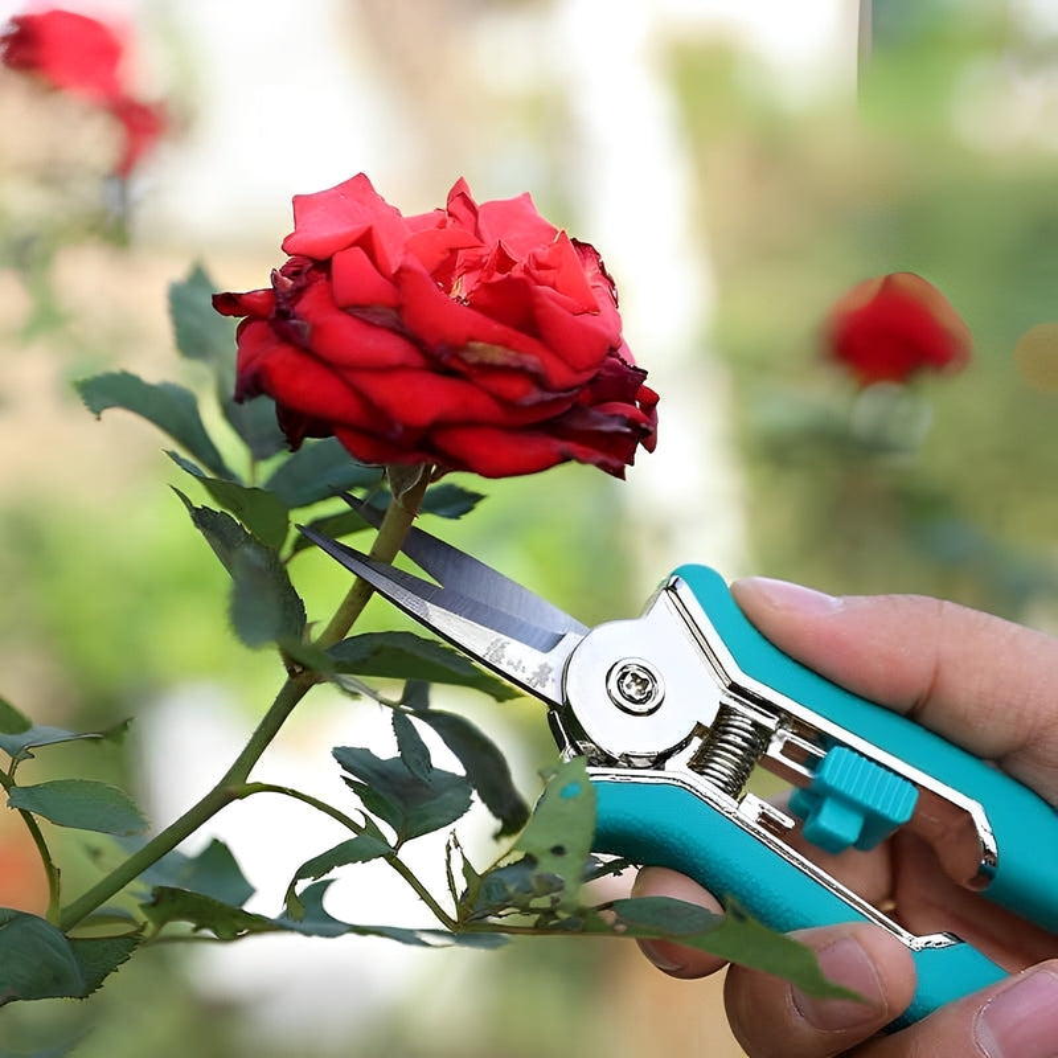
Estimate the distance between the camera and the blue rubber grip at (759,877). approximately 33.6 cm
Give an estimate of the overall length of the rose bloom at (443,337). approximately 6.7 cm
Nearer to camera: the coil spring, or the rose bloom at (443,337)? the rose bloom
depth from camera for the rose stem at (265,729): approximately 29.9 cm
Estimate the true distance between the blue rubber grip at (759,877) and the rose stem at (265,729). approximately 9.6 cm
